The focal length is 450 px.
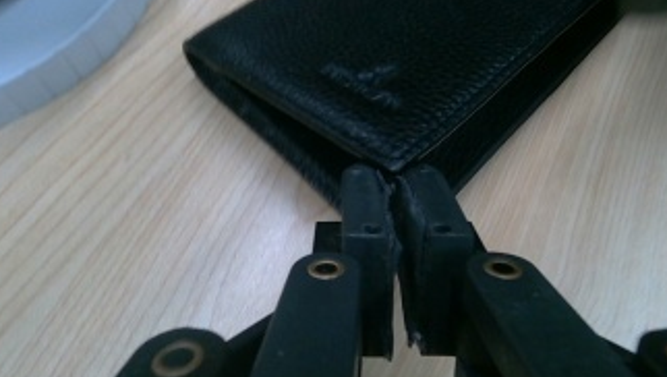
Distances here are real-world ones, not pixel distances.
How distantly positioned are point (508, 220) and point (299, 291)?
9.6cm

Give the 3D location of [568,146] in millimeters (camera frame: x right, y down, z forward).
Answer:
(81, -15, 153)

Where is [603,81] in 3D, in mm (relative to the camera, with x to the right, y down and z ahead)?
(101, -40, 164)

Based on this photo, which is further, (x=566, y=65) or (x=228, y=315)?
(x=566, y=65)

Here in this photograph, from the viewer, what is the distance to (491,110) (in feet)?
0.458

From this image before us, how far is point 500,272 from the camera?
7.2cm

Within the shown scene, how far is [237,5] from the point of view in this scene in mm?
171

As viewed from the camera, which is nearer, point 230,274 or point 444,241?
point 444,241

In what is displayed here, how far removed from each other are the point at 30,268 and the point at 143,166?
4.2 cm

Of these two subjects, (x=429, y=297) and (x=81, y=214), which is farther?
(x=81, y=214)

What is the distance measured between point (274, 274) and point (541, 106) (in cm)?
11.0

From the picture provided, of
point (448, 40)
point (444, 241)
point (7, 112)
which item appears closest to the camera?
point (444, 241)

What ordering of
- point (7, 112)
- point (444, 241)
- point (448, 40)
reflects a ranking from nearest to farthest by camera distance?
point (444, 241), point (448, 40), point (7, 112)

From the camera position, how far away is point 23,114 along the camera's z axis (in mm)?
148

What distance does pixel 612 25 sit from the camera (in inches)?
6.74

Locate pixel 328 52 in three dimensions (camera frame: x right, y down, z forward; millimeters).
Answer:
(-1, -37, 120)

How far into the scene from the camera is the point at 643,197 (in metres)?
0.146

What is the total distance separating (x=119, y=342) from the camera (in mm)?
123

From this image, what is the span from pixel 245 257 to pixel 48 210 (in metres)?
0.061

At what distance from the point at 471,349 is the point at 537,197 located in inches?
3.40

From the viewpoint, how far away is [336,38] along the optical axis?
0.409 feet

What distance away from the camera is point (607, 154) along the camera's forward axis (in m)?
0.152

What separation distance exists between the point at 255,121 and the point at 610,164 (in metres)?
0.120
